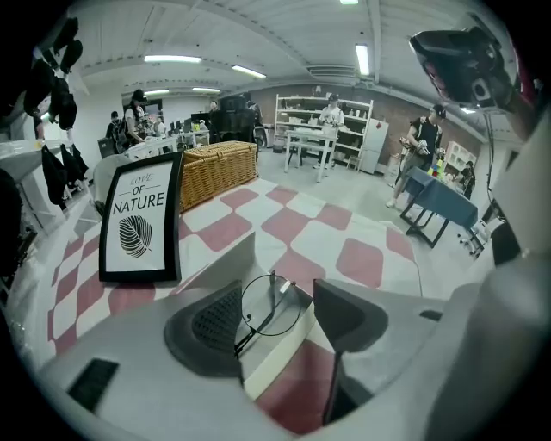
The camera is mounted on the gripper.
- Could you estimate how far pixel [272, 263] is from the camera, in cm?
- 17 centimeters
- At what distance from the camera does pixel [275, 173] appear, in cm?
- 242 centimeters
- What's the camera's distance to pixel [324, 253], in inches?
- 7 inches
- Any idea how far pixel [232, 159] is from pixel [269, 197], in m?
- 0.13 meters
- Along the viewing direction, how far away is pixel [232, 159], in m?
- 0.29 meters
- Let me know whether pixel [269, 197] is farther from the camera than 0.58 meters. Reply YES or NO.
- NO
